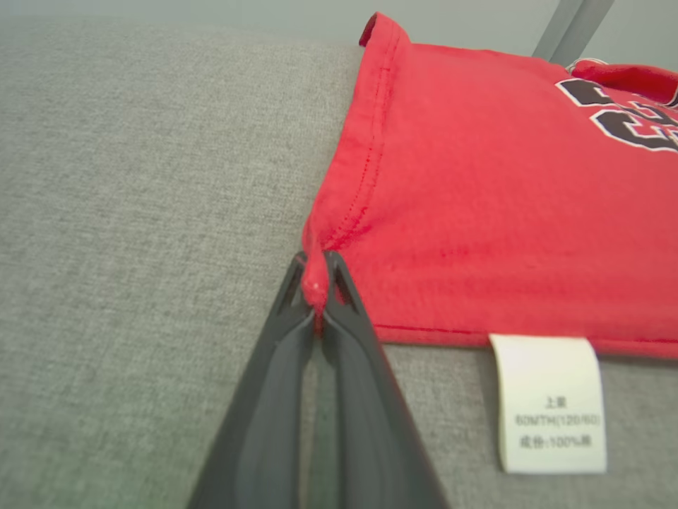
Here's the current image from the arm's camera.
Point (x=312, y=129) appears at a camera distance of 15.6 cm.
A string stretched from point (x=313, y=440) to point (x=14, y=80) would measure 22.1 cm.
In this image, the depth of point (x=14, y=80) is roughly 15.3 cm.
